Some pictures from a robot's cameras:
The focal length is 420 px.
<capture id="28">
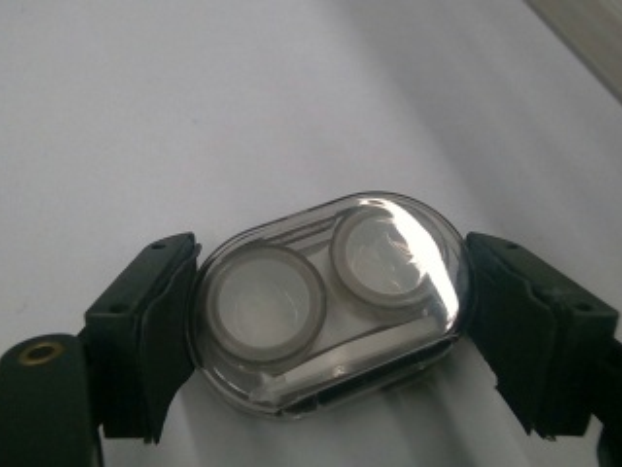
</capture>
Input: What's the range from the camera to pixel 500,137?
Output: Approximately 0.13 m
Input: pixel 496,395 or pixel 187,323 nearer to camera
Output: Pixel 187,323
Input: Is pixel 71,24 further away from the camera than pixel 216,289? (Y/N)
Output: Y
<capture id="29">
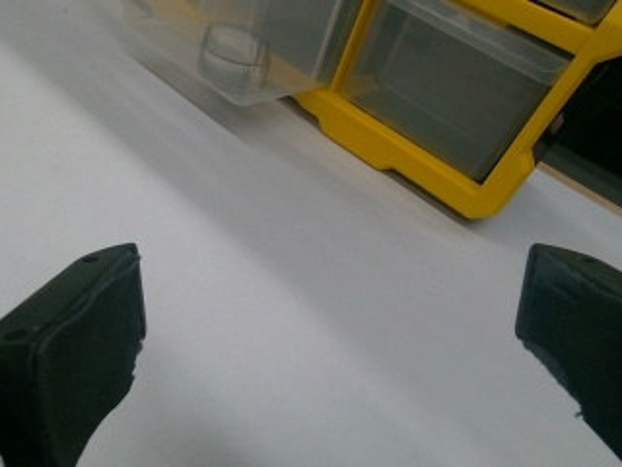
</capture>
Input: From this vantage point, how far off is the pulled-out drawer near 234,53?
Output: Approximately 0.22 m
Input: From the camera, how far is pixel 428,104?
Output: Approximately 0.26 m
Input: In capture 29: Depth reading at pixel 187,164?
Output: Approximately 0.22 m
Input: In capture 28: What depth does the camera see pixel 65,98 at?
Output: Approximately 0.13 m
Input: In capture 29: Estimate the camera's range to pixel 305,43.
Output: Approximately 0.25 m
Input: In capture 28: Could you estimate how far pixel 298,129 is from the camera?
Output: Approximately 0.13 m
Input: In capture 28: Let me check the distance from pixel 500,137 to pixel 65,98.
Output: Approximately 0.14 m
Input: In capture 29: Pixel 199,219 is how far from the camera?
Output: Approximately 0.19 m
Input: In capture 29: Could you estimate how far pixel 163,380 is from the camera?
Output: Approximately 0.13 m
